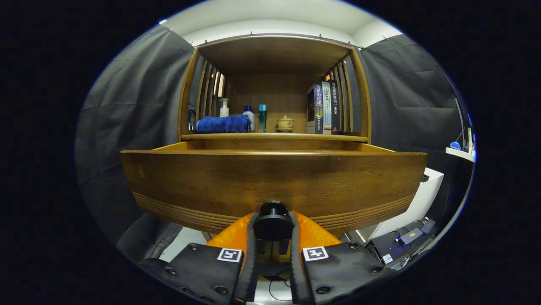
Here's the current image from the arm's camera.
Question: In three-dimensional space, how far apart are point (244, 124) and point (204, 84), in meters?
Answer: Approximately 0.283 meters.

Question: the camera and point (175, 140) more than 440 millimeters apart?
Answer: Yes.

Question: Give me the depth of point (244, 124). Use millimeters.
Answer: Approximately 426 millimeters.

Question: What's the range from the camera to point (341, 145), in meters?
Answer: Approximately 0.413 meters.

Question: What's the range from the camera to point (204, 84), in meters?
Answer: Approximately 0.427 meters.

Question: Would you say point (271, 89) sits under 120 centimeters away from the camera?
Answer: Yes.

